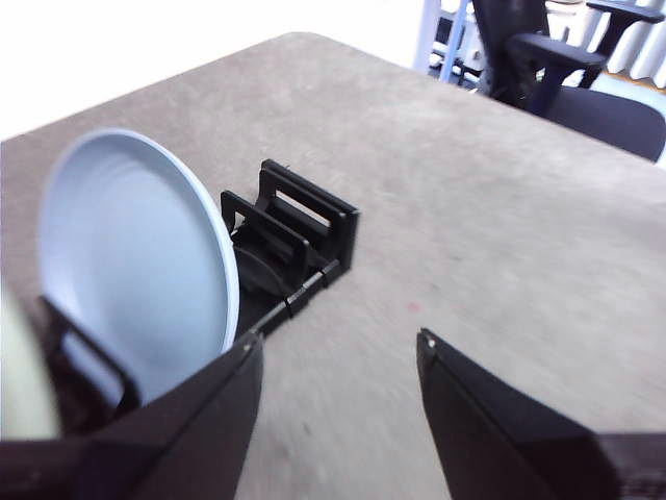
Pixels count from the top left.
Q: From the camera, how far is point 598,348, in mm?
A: 443mm
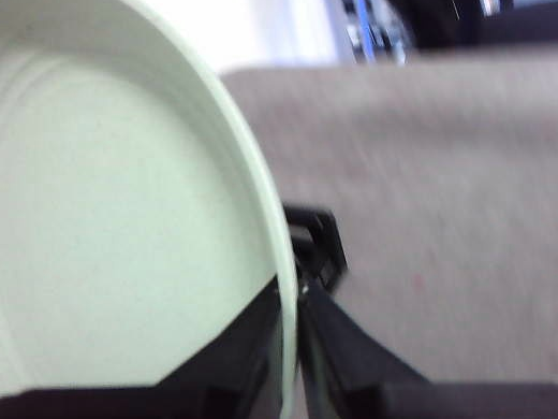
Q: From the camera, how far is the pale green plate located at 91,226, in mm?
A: 179mm
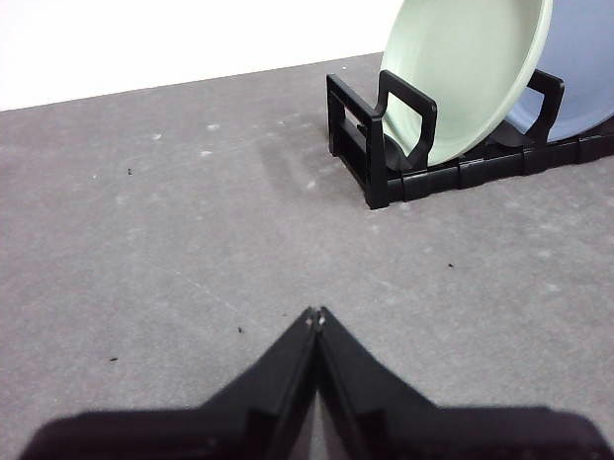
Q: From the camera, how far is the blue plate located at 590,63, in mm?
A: 389mm
